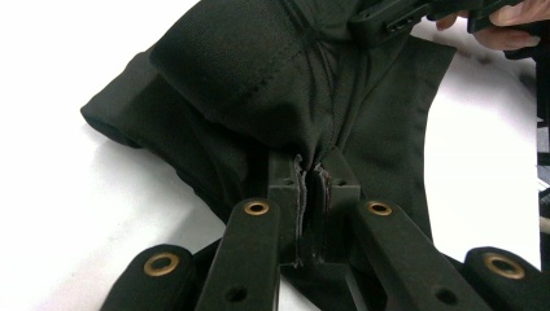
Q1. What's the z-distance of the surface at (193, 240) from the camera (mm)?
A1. That's 116 mm.

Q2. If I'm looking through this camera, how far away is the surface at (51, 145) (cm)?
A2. 11.8 cm.

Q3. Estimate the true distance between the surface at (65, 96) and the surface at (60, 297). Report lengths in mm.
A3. Estimated: 86 mm.

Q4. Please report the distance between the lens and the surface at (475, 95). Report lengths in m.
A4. The surface at (475, 95) sits about 0.219 m away.

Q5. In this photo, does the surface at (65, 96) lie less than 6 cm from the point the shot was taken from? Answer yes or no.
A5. No

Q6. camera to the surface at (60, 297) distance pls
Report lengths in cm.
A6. The surface at (60, 297) sits about 9.7 cm away.

